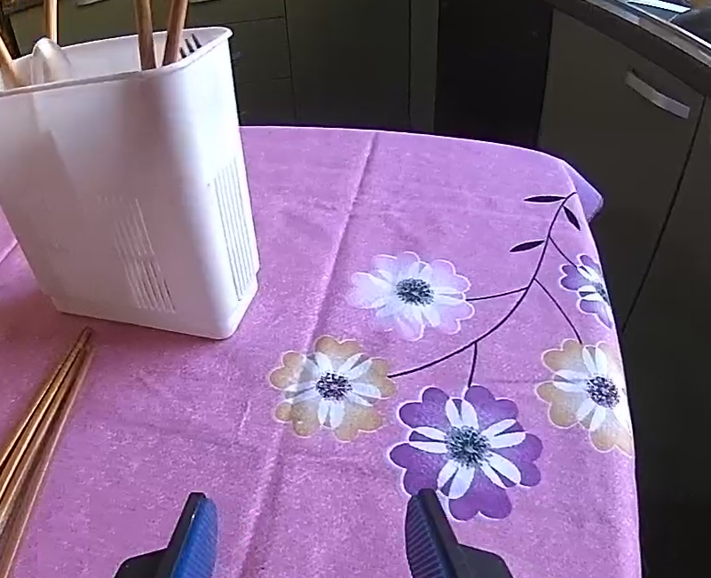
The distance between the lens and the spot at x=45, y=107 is 20 cm.
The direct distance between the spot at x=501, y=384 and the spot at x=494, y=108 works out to 108 cm.
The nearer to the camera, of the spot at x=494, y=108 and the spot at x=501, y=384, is the spot at x=501, y=384.
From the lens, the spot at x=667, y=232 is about 68 cm away.
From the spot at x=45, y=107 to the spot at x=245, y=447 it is 18 cm.
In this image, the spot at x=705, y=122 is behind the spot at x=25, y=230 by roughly 29 cm.
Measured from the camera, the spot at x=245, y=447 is 24 cm away.
